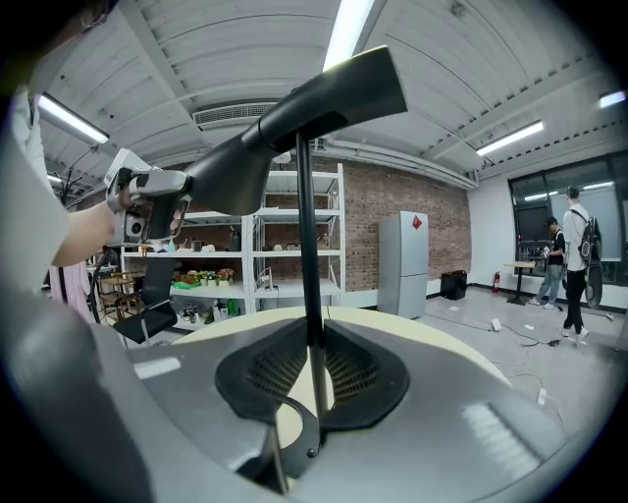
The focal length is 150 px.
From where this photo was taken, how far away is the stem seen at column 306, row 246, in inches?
4.2

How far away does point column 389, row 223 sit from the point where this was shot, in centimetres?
189.7

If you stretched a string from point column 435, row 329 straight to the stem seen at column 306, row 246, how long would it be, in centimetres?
67.3

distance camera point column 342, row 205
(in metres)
1.496

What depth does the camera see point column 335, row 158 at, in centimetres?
217.2

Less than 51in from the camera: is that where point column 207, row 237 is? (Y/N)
N

